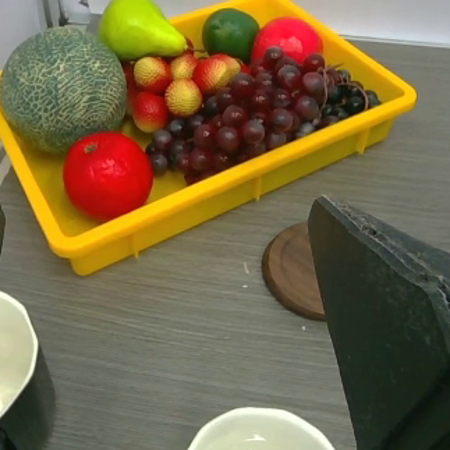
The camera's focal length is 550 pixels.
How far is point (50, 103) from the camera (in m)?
0.473
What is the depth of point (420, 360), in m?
0.087
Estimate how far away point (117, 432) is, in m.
0.364
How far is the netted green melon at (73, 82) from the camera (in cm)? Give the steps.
True size ≈ 11.4 cm
Opposite edges: (3, 113), (119, 63)
Size in pixels = √((119 − 3)² + (113 − 63)²) = 126 px
Distance from the camera = focal length × true size / size in pixels = 550 × 11.4 / 126 = 49.8 cm
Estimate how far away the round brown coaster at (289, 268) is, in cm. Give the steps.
True size ≈ 7.1 cm
Opposite edges: (281, 232), (298, 314)
Size in pixels = √((298 − 281)² + (314 − 232)²) = 84 px
Distance from the camera = focal length × true size / size in pixels = 550 × 7.1 / 84 = 46.5 cm
